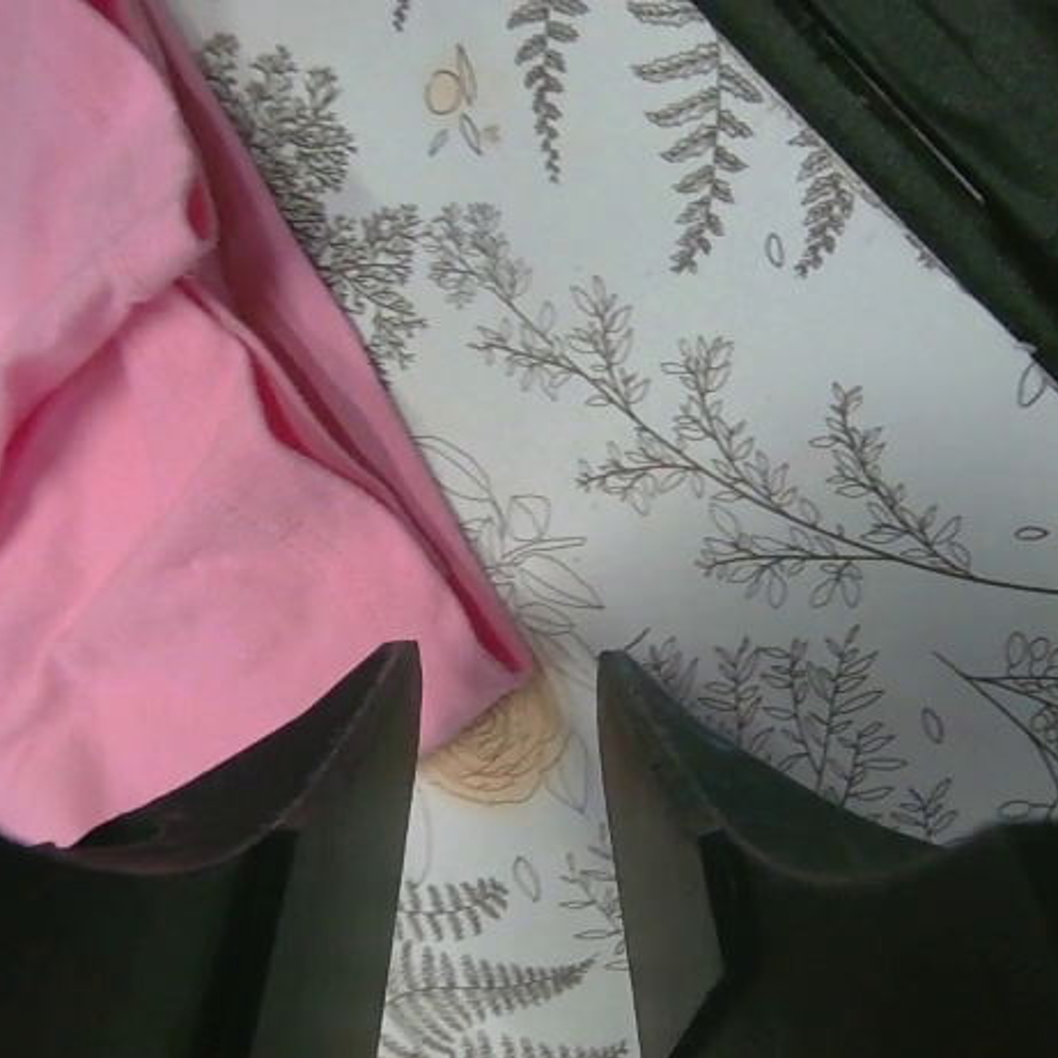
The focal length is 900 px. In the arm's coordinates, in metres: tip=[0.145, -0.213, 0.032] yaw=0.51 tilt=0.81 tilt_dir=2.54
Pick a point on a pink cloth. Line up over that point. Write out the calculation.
Pink cloth: pixel (122, 503)
Going straight down, the gripper lands at: (559, 636)
Gap right in the picture ~ -0.106 m
Gap up in the picture ~ 0.020 m
Picture right, in the arm's axes = (cos(yaw), sin(yaw)) = (cos(0.51), sin(0.51)) = (0.873, 0.488)
Picture up, in the arm's axes = (-sin(yaw), cos(yaw)) = (-0.488, 0.873)
Move = gap right * picture right + gap up * picture up = -0.106 * (0.873, 0.488) + 0.020 * (-0.488, 0.873) = (-0.102, -0.034) m
Goal = tip + move = (0.145, -0.213) + (-0.102, -0.034) = (0.043, -0.247) m
Distance to move = sqrt((-0.102)**2 + (-0.034)**2) = 0.108 m
Lined up before moving (within 0.02 m)? 0.108 >= 0.02, so no
